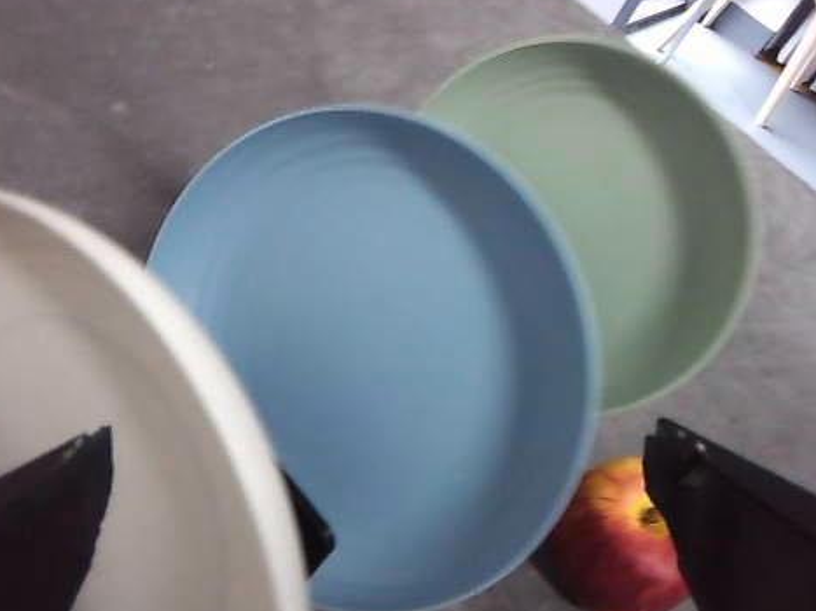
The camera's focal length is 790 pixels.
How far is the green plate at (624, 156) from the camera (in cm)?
39.9
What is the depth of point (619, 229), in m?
0.419
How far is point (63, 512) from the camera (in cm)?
11.2
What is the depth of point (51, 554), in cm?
11.0
